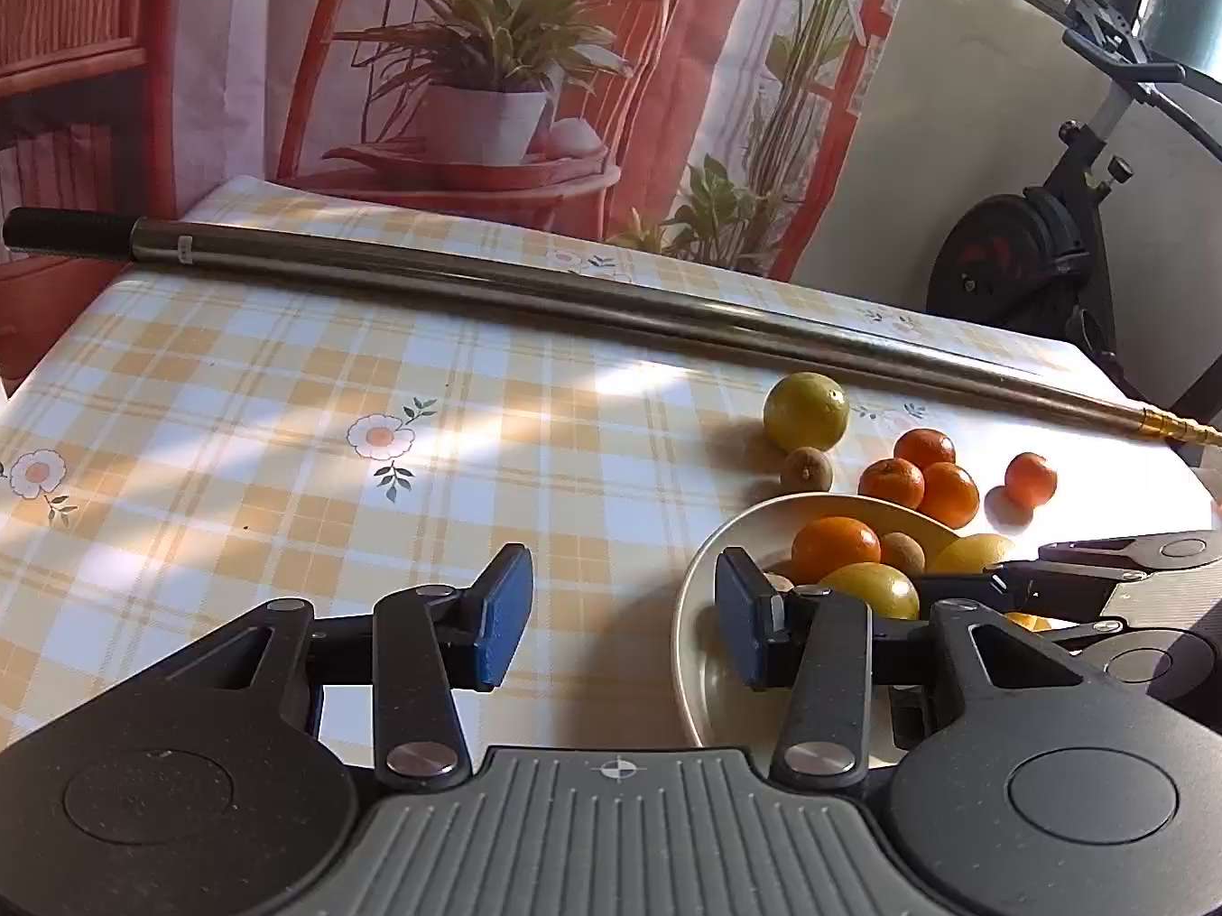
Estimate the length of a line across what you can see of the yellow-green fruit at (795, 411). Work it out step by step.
Physical span ≈ 4.6 cm
Edge pixels: (763, 412), (848, 410)
Span in pixels = √((848 − 763)² + (412 − 410)²) = 85 px
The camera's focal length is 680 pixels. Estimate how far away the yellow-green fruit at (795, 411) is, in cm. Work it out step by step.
Depth = focal length × physical span / span in pixels = 680 × 4.6 / 85 = 36.8 cm
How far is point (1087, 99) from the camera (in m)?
1.291
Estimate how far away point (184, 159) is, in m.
0.466
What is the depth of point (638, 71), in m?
0.727
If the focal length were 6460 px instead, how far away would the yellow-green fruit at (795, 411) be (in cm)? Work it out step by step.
Depth = focal length × physical span / span in pixels = 6460 × 4.6 / 85 = 349.6 cm
